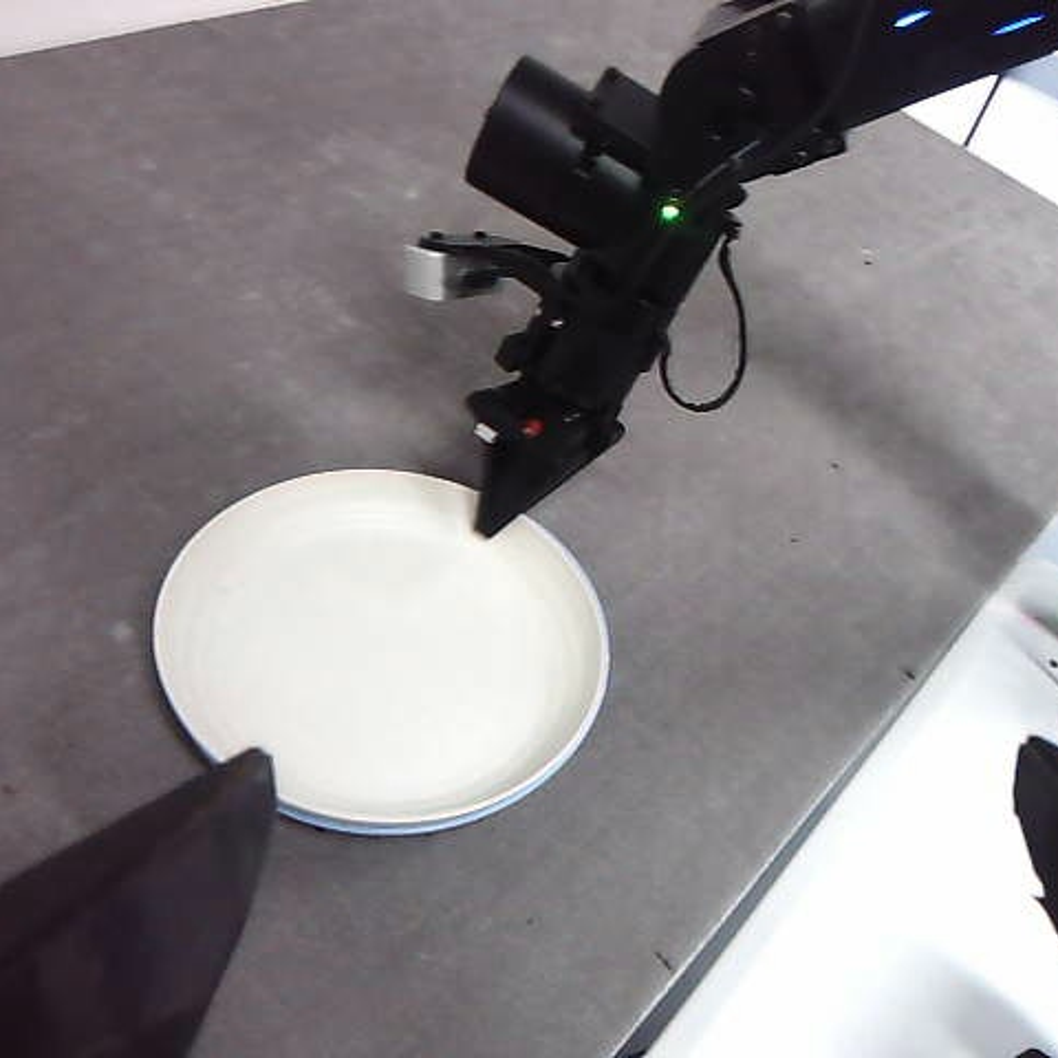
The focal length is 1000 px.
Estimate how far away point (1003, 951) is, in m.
0.468
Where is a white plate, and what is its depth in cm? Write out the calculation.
Position in the image: (415, 662)
Edge pixels: (155, 651), (607, 651)
Span in pixels = 607 − 155 = 452 px
True span ≈ 20.9 cm
Distance from the camera = focal length × true span / span in pixels = 1000 × 20.9 / 452 = 46.2 cm
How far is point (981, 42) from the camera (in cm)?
37.4
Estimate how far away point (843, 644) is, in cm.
57.3
